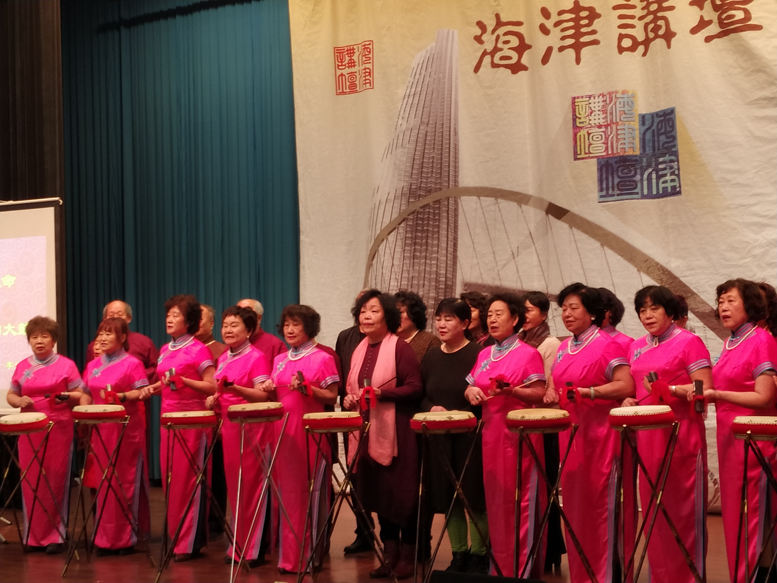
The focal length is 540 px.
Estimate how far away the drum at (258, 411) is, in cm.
307.0
